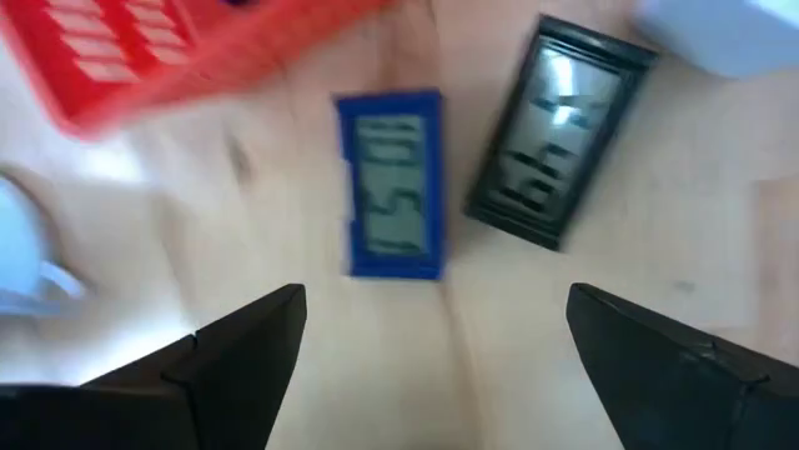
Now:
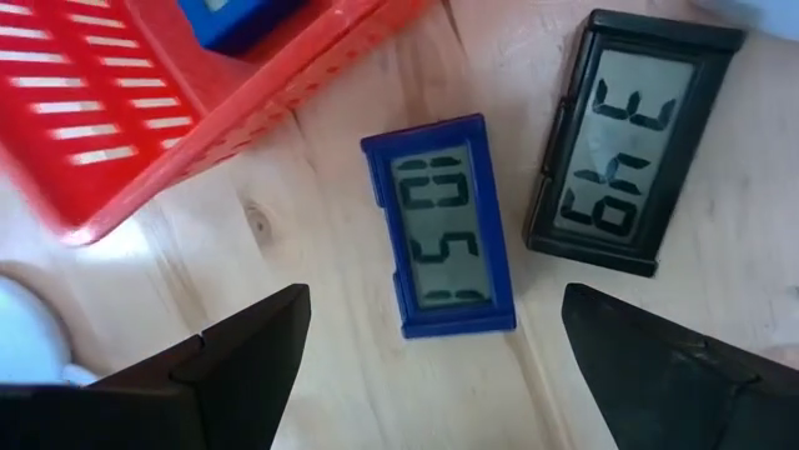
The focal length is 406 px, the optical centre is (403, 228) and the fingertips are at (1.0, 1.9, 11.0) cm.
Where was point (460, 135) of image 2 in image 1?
[418, 105]
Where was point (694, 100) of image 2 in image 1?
[613, 106]
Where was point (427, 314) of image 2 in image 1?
[372, 258]
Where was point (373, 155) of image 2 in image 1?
[344, 113]
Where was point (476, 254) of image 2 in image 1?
[419, 212]
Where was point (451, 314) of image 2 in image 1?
[391, 261]
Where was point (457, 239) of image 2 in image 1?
[405, 196]
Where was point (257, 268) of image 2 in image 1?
[233, 201]
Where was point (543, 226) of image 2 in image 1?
[479, 196]
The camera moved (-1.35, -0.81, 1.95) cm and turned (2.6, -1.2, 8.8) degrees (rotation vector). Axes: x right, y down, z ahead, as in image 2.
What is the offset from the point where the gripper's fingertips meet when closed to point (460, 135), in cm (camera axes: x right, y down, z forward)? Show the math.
In image 1: (418, 105)
Lens distortion: small
With the camera's turn undone = (418, 105) rotated by (-2.6, 1.2, -8.8) degrees = (409, 123)
Parallax in x = 409 - 460 = -51 px
Pixels from centre = 409 - 403 = 6 px
Depth = (focal length * move right - pixels from centre * move ahead) / parallax = (406 * (-1.35) - 6 * 1.95) / (-51) = (-548.1 - 11.7) / (-51) = -559.8 / (-51) = 11.0 cm
Right of the camera = (x - centre x) * depth / focal length = (460 - 403) * 11.0 / 406 = 1.5 cm
Down from the camera = (y - centre y) * depth / focal length = (135 - 228) * 11.0 / 406 = -2.5 cm
Offset = (right, down, depth) - fingertips = (1.5, -2.5, 11.0) - (1.0, 1.9, 11.0) = (0.5, -4.4, 0.0) cm
Between the fingers? no
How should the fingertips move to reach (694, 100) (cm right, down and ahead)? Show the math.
In image 1: (613, 106)
Lens distortion: small
With the camera's turn undone = (613, 106) rotated by (-2.6, 1.2, -8.8) degrees = (601, 94)
Parallax in x = 601 - 694 = -93 px
Pixels from centre = 601 - 403 = 198 px
Depth = (focal length * move right - pixels from centre * move ahead) / parallax = (406 * (-1.35) - 198 * 1.95) / (-93) = (-548.1 - 386.1) / (-93) = -934.2 / (-93) = 10.0 cm
Right of the camera = (x - centre x) * depth / focal length = (694 - 403) * 10.0 / 406 = 7.2 cm
Down from the camera = (y - centre y) * depth / focal length = (100 - 228) * 10.0 / 406 = -3.2 cm
Offset = (right, down, depth) - fingertips = (7.2, -3.2, 10.0) - (1.0, 1.9, 11.0) = (6.2, -5.1, -1.0) cm
Between the fingers? no
